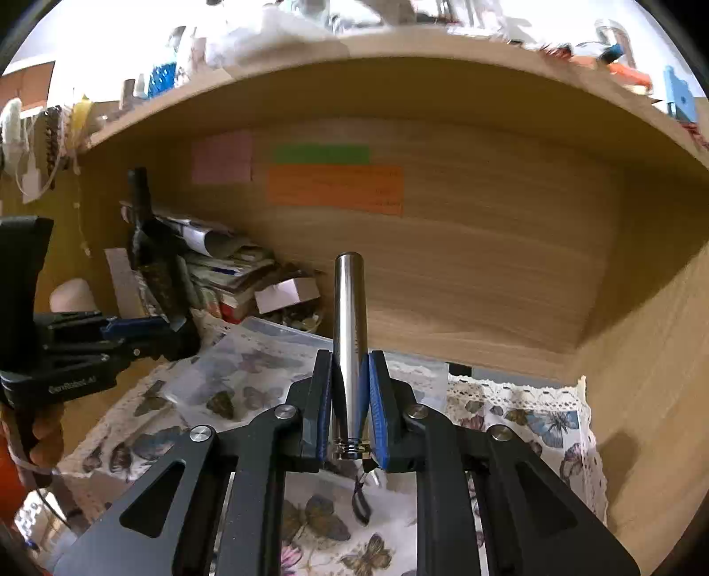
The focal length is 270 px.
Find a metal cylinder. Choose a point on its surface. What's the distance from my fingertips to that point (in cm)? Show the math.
Where the fingertips would meet: pixel (350, 368), depth ≈ 12.9 cm
Metal cylinder: pixel (350, 367), depth ≈ 11.0 cm
Forward = object depth - fingertip depth = 11.0 - 12.9 = -1.9 cm
Right of the fingertips ≈ 0.0 cm
Down from the fingertips ≈ -0.6 cm
Distance = √(forward² + right² + down²) = √((-1.9)² + 0.0² + (-0.6)²) = 2.0 cm
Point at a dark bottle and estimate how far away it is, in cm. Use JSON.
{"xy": [156, 248], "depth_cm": 29.1}
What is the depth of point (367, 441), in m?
0.09
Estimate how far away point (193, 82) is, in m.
0.13
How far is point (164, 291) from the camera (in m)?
0.31
